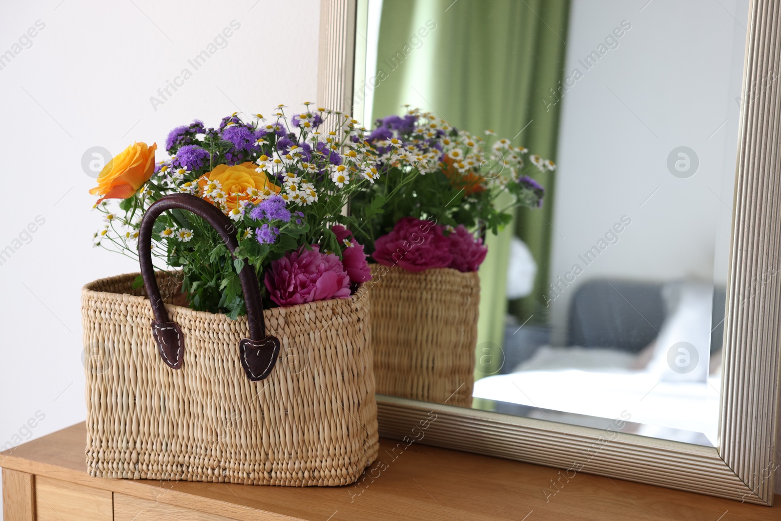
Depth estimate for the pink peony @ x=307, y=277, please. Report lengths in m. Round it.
Around 0.87 meters.
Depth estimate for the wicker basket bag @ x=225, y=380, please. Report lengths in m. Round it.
Around 0.87 meters.
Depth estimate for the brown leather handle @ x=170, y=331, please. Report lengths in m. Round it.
Around 0.87 meters.
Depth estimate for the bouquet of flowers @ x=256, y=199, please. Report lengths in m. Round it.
Around 0.82 meters.
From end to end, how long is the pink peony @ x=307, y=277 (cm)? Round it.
around 9 centimeters
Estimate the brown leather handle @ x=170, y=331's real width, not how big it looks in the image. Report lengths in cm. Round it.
Approximately 12 centimeters.
